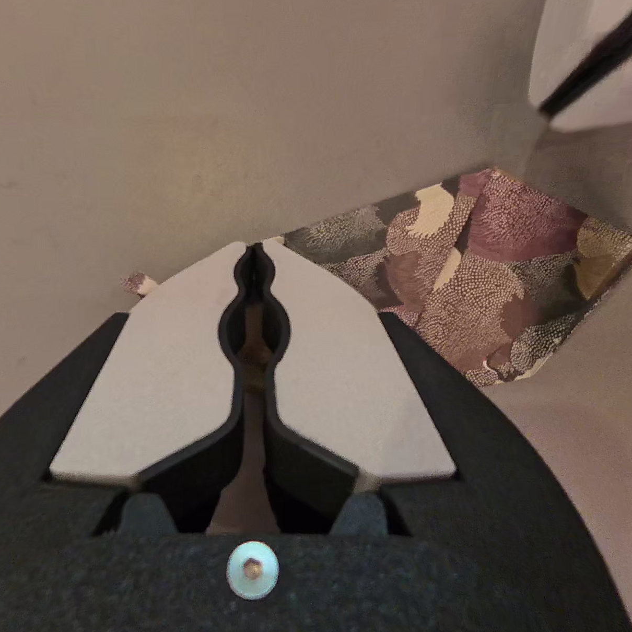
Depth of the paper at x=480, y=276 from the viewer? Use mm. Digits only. 141
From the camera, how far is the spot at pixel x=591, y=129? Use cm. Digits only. 13.8
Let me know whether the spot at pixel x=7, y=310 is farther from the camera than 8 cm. Yes.
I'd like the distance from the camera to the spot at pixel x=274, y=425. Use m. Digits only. 0.072
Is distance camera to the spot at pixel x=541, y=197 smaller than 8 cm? No.
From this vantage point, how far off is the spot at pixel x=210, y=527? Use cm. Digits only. 14.8
